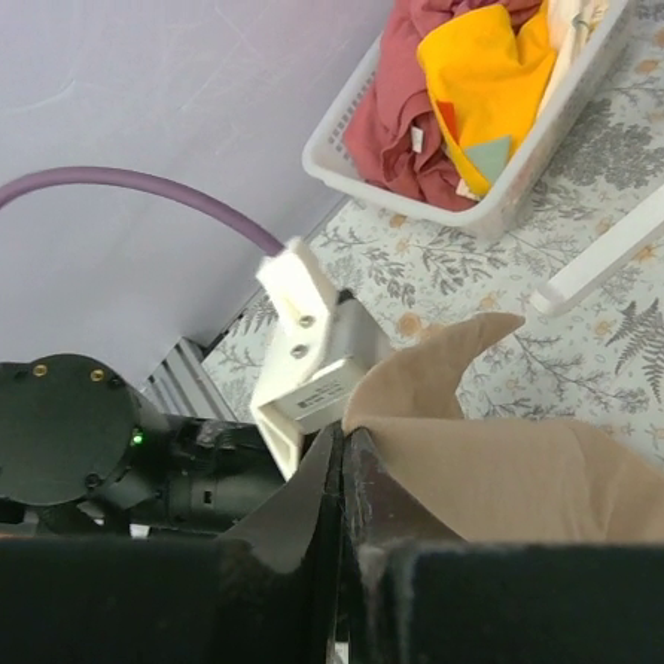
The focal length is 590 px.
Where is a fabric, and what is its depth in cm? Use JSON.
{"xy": [486, 73], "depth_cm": 54.4}
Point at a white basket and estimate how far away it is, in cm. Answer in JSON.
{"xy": [328, 163], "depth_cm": 67.1}
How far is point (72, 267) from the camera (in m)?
0.675
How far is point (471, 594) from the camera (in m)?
0.033
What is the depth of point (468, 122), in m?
0.550
